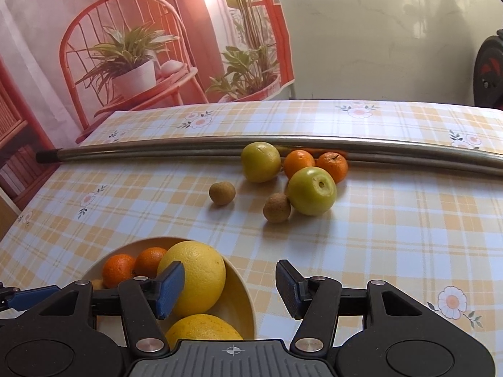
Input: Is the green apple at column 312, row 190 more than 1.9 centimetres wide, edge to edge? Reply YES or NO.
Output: YES
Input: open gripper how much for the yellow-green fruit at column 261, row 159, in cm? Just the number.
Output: 4.2
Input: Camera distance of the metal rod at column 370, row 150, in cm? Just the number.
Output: 27.6
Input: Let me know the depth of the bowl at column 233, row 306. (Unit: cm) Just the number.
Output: 20.5
